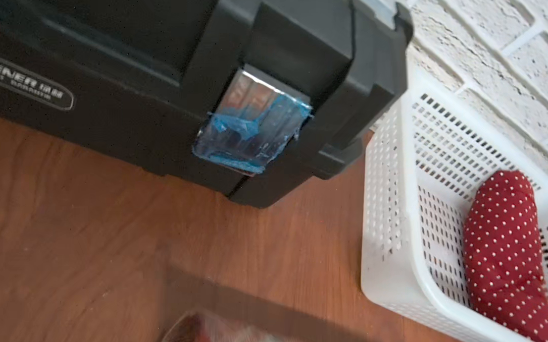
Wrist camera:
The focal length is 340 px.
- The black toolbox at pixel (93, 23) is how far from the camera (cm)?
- It's 16.5 centimeters away.
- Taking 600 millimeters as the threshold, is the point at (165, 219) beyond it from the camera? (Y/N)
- N
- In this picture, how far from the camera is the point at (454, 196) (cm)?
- Its depth is about 47.5 centimeters.
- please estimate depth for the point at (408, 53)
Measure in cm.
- Approximately 40.8 centimeters.
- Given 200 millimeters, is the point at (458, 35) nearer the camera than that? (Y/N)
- N
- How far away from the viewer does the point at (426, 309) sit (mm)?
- I'd estimate 275 millimeters.
